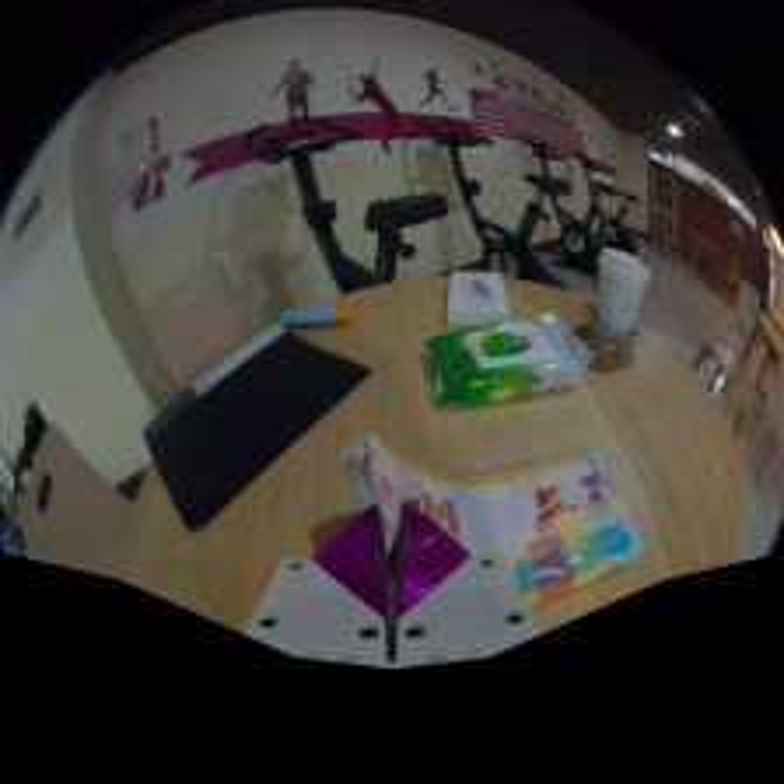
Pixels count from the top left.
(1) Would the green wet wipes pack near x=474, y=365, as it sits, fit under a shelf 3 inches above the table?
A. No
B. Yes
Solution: B
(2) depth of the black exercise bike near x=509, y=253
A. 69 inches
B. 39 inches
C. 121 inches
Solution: A
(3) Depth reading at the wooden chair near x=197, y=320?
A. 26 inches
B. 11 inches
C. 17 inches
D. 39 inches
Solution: D
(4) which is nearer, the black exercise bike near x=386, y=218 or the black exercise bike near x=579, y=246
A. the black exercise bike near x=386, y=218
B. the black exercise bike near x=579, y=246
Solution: A
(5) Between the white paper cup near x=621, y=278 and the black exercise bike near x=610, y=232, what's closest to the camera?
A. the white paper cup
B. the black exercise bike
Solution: A
